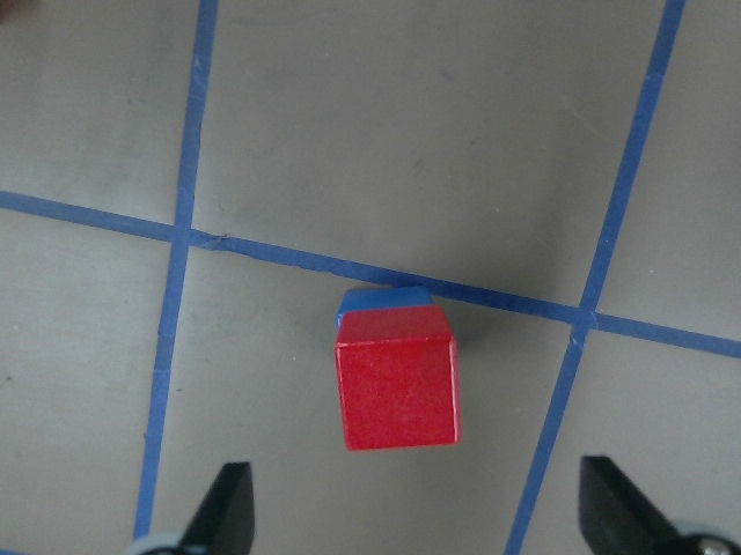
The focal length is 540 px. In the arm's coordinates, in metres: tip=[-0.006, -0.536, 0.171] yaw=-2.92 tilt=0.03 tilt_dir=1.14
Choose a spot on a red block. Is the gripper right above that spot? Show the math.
Red block: at (395, 353)
Spot straight below the gripper: (404, 396)
Offset right in the image ≈ -0.004 m
Offset up in the image ≈ 0.019 m
Image right, in the arm's axes = (cos(yaw), sin(yaw)) = (cos(-2.92), sin(-2.92)) = (-0.976, -0.220)
Image up, in the arm's axes = (-sin(yaw), cos(yaw)) = (0.220, -0.976)
Move = offset right × image right + offset up × image up = -0.004 × (-0.976, -0.220) + 0.019 × (0.220, -0.976) = (0.008, -0.018) m
New position = tip + move = (-0.006, -0.536) + (0.008, -0.018) = (0.002, -0.554) m
Length of the move = √(0.008² + (-0.018)²) = 0.01970 m
Lined up (within 0.02 m)? 0.01970 < 0.02, so yes
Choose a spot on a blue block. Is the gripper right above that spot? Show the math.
Blue block: at (359, 300)
Spot straight below the gripper: (404, 396)
Offset right in the image ≈ -0.021 m
Offset up in the image ≈ 0.028 m
Image right, in the arm's axes = (cos(yaw), sin(yaw)) = (cos(-2.92), sin(-2.92)) = (-0.976, -0.220)
Image up, in the arm's axes = (-sin(yaw), cos(yaw)) = (0.220, -0.976)
Move = offset right × image right + offset up × image up = -0.021 × (-0.976, -0.220) + 0.028 × (0.220, -0.976) = (0.027, -0.023) m
New position = tip + move = (-0.006, -0.536) + (0.027, -0.023) = (0.021, -0.559) m
Length of the move = √(0.027² + (-0.023)²) = 0.035 m
Lined up (within 0.02 m)? 0.035 ≥ 0.02, so no
